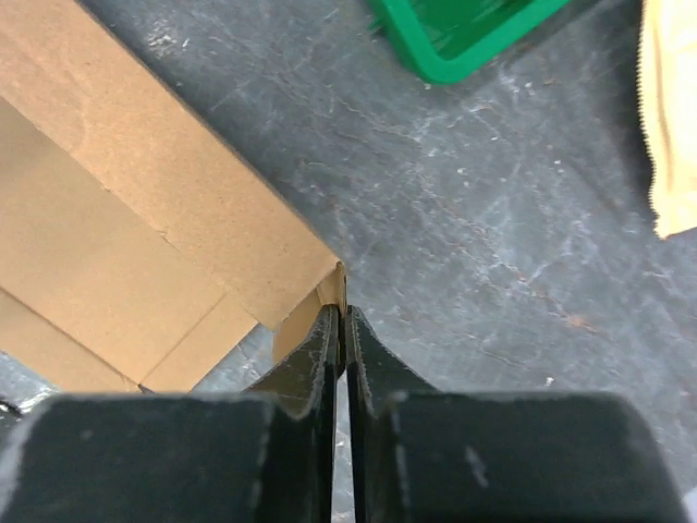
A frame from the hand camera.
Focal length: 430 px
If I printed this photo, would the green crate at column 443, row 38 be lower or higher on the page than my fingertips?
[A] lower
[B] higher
B
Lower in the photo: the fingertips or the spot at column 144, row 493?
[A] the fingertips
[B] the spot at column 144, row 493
B
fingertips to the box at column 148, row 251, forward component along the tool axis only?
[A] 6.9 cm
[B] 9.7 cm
B
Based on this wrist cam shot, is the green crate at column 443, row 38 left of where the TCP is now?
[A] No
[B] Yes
A
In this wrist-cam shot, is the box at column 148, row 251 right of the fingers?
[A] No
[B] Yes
A
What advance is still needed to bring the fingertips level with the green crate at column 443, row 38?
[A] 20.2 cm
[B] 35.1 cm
A
